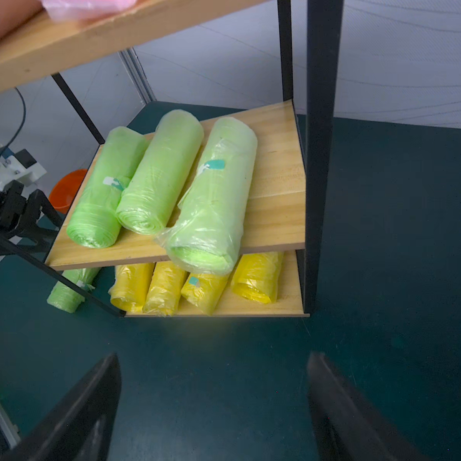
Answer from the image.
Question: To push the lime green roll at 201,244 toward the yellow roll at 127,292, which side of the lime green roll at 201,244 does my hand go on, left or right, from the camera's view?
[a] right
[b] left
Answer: [a] right

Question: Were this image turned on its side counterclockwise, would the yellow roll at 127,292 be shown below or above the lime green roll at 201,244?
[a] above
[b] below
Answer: [b] below

